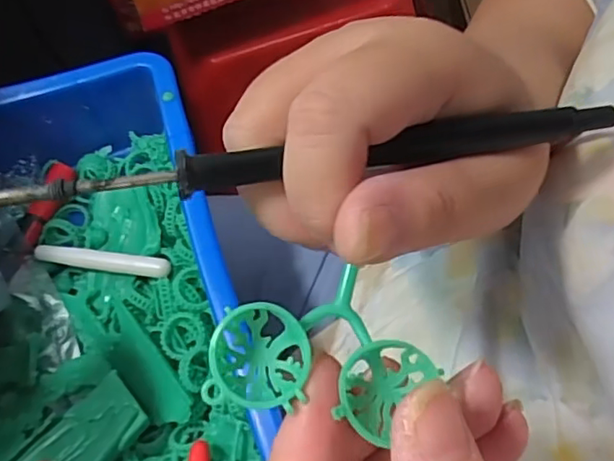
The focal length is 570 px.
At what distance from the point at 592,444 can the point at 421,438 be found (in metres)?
0.116

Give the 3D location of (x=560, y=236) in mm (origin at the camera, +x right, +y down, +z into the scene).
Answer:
(76, 1, 175)

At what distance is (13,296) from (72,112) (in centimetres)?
11.6

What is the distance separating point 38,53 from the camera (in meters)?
0.884

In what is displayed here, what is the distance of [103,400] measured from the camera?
0.289m

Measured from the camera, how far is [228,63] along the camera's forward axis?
0.622 m

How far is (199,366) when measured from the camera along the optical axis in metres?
0.312

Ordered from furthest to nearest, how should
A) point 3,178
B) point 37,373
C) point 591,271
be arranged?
1. point 3,178
2. point 37,373
3. point 591,271

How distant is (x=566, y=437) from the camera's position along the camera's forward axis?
0.201 metres

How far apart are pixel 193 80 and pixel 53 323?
390 millimetres

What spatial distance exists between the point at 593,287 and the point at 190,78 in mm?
567

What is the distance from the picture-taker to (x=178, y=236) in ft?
1.133

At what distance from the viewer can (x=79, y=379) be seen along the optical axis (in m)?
0.316

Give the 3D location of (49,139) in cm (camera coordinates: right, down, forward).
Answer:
(-16.8, -6.0, 36.5)

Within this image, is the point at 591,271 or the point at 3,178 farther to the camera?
the point at 3,178

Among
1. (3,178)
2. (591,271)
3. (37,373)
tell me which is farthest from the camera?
(3,178)

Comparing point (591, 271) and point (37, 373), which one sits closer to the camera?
point (591, 271)

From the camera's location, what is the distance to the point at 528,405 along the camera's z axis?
8.59 inches

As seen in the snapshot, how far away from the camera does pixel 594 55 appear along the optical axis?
0.619ft

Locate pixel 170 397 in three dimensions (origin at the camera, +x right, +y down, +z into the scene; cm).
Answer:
(-7.0, 8.4, 30.5)

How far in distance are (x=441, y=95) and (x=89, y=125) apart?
0.293 meters

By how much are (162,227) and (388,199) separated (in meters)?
0.242
